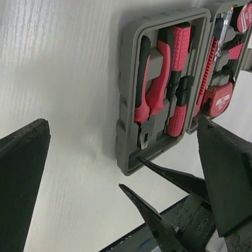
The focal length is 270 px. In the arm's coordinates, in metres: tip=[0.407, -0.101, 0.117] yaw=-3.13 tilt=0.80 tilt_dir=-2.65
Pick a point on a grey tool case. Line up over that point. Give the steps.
Grey tool case: at (128, 64)
Going straight down, the gripper lands at: (43, 67)
Error right in the picture ≈ 0.071 m
Error up in the picture ≈ -0.014 m
Picture right, in the arm's axes = (cos(yaw), sin(yaw)) = (cos(-3.13), sin(-3.13)) = (-1.000, -0.012)
Picture up, in the arm's axes = (-sin(yaw), cos(yaw)) = (0.012, -1.000)
Move = error right × picture right + error up × picture up = 0.071 × (-1.000, -0.012) + (-0.014) × (0.012, -1.000) = (-0.071, 0.013) m
New position = tip + move = (0.407, -0.101) + (-0.071, 0.013) = (0.336, -0.088) m
Distance to move = √((-0.071)² + 0.013²) = 0.072 m
Lined up before the move (within 0.02 m)? 0.072 ≥ 0.02, so no
